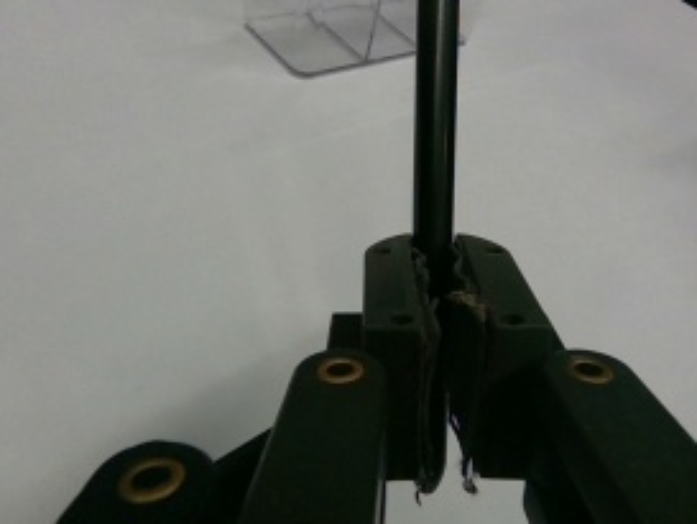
- The rod near 435,113 vs the surface at 1,461: is the first one nearer the camera? (Y/N)
- Y
- is the surface at 532,308 behind the surface at 223,106 depth-wise
(Y/N)
- N
- Estimate the camera's range to the surface at 246,308.
- Somewhere near 187mm.
